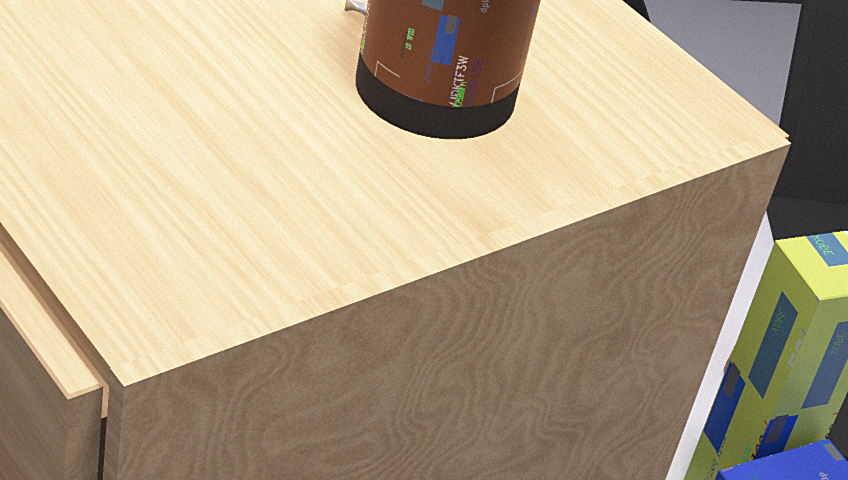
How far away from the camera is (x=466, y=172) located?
2.072 ft

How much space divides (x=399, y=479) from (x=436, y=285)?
0.099m

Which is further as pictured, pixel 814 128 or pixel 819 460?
pixel 814 128

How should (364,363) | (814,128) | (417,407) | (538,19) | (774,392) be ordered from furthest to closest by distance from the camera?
(814,128) > (774,392) > (538,19) > (417,407) > (364,363)

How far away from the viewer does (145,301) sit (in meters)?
0.554

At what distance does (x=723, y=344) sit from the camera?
1.084 meters

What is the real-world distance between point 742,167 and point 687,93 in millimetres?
43

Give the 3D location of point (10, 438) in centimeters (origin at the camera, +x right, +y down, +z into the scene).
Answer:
(-13.7, 6.6, 58.7)

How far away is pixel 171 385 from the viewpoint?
53.8 centimetres

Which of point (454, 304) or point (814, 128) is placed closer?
point (454, 304)

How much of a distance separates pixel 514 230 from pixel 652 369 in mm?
143

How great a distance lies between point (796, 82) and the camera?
1.172 metres

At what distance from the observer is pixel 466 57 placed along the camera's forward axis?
2.038 ft

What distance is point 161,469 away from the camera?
0.562 m

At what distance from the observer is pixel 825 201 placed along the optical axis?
1.193m

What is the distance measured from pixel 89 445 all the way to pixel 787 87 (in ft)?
2.405

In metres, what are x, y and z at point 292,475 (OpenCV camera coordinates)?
(-0.045, 0.081, 0.611)

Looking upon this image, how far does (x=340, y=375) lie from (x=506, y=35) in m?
0.134

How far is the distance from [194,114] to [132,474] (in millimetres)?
142

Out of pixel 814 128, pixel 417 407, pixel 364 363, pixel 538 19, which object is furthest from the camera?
pixel 814 128

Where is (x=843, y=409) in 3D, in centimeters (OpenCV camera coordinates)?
(24.7, 10.0, 103.9)

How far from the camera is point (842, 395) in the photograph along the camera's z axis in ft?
2.949

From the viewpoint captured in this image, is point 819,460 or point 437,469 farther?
point 819,460
